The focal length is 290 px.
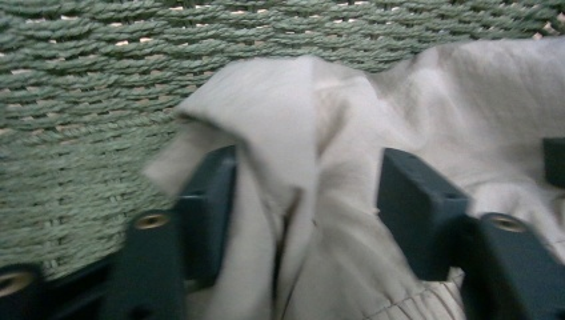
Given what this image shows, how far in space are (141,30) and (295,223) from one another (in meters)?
0.10

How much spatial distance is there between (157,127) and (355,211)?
0.385 feet

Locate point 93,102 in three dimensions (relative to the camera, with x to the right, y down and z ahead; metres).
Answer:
(-0.093, -0.029, 0.142)

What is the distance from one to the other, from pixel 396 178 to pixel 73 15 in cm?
13.1

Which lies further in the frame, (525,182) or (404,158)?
(525,182)

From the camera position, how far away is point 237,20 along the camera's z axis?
0.440 ft

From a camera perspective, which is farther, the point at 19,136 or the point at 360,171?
the point at 19,136

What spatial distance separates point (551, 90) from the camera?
6.09 inches

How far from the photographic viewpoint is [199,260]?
0.07m

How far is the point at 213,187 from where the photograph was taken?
0.08 metres

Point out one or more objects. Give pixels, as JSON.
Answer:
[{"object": "garment", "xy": [320, 132]}]

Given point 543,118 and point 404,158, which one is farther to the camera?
point 543,118

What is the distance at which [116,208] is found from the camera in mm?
136

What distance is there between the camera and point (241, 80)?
0.13 m

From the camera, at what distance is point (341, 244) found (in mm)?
95

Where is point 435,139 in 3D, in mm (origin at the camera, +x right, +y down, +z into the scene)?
(87, -12, 164)

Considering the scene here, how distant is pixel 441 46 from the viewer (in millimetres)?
193

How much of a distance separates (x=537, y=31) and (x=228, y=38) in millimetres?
245
